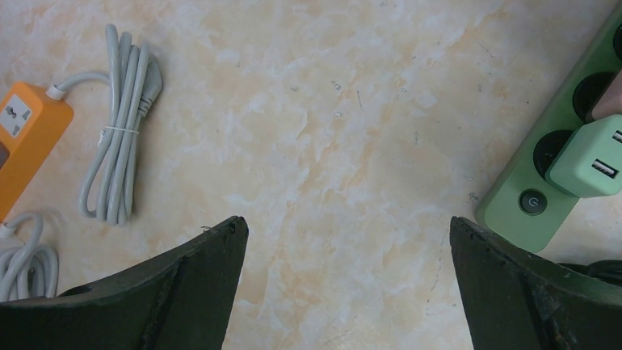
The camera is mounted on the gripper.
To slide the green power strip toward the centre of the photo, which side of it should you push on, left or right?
right

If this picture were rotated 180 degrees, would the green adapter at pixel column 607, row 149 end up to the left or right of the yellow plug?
left

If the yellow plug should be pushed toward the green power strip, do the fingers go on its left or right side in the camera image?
left

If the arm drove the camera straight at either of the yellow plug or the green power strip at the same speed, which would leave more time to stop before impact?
the yellow plug

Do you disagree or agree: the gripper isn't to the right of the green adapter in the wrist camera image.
agree

